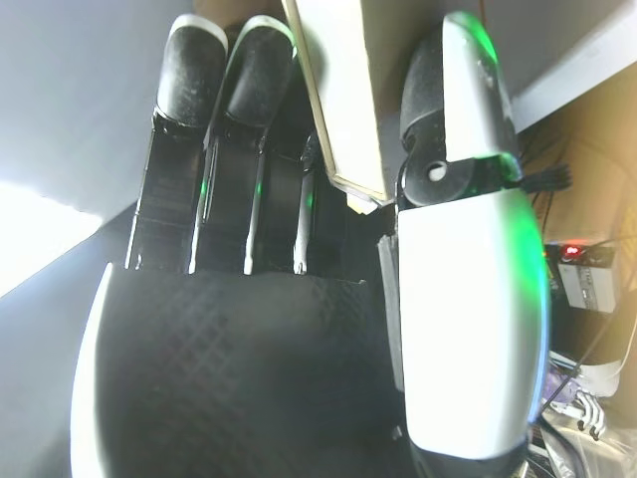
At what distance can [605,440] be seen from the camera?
95.7 centimetres

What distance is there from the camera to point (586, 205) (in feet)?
2.296

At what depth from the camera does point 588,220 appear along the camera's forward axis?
681mm

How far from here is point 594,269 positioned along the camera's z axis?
65.5cm

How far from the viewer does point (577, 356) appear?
2.773ft

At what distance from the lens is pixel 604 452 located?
3.126 feet

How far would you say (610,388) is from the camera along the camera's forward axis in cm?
91.5

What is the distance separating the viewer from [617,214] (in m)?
0.663
